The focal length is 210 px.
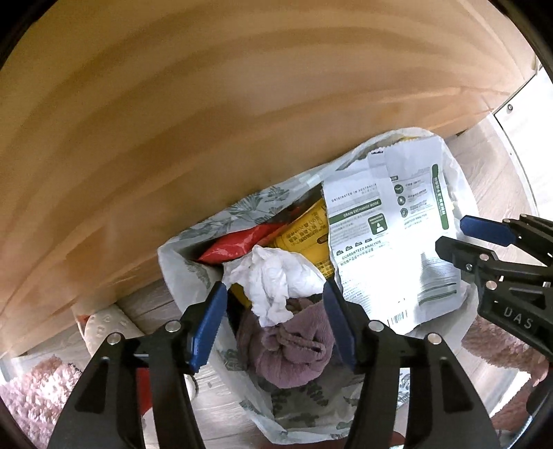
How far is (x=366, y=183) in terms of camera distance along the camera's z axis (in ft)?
0.487

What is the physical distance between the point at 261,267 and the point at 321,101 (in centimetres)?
10.3

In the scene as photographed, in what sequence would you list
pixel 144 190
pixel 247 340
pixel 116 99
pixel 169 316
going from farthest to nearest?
pixel 169 316 > pixel 247 340 > pixel 144 190 > pixel 116 99

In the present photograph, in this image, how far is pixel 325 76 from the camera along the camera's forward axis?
60 millimetres

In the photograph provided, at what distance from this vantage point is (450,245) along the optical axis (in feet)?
0.362

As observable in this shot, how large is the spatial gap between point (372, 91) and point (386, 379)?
0.116m

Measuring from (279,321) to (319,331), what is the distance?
0.090ft

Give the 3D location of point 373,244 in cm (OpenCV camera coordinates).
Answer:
(7.7, 1.0, 15.2)

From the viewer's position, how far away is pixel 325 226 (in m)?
0.162

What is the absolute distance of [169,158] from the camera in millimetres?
66

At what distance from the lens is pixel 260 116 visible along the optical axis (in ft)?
0.228

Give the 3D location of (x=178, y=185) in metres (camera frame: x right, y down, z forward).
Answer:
(-0.042, -0.020, 0.086)

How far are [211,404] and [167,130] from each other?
16.33 inches

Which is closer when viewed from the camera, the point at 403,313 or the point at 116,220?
the point at 116,220

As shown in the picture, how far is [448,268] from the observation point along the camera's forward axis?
0.145 metres

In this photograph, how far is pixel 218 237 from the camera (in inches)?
5.97

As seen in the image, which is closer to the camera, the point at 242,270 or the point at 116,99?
the point at 116,99

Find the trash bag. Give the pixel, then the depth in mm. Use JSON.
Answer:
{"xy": [192, 265], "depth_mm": 144}
